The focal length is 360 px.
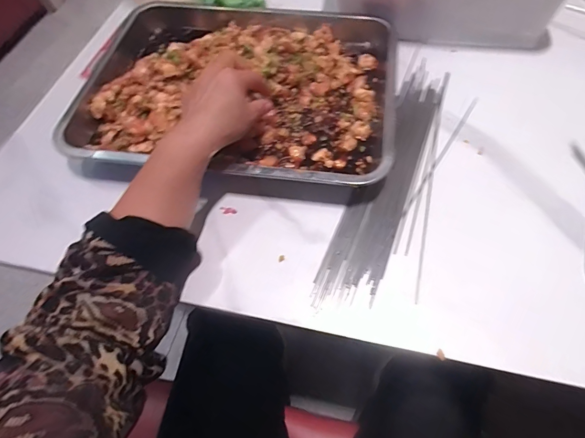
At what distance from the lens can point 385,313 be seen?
35.3cm

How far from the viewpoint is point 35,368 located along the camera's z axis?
0.279 meters

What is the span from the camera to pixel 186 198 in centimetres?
36.4

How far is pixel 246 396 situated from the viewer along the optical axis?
0.680 meters

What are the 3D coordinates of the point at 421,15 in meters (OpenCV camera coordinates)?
(0.185, -0.292, 0.488)

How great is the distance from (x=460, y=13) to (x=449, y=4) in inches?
0.88

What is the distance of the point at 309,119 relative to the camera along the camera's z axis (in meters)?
0.455

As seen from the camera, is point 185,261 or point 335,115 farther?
point 335,115

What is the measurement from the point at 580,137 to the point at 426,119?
0.635 ft

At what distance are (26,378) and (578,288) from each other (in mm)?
499

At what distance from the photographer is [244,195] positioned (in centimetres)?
43.3

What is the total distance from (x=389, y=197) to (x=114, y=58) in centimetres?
42.3

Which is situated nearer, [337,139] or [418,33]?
[337,139]

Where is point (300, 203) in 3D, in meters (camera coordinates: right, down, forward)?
(0.011, -0.020, 0.423)

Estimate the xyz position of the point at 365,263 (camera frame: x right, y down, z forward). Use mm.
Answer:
(78, 46, 376)

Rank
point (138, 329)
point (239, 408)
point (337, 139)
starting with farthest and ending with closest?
point (239, 408)
point (337, 139)
point (138, 329)

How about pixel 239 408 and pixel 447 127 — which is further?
pixel 239 408

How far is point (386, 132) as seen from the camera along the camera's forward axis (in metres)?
0.397

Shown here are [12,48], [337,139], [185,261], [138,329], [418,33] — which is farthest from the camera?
[12,48]

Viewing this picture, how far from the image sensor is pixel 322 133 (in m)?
0.444

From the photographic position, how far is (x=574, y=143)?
0.419 metres

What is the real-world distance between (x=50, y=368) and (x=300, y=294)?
0.204 m

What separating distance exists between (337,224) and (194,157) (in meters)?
0.166
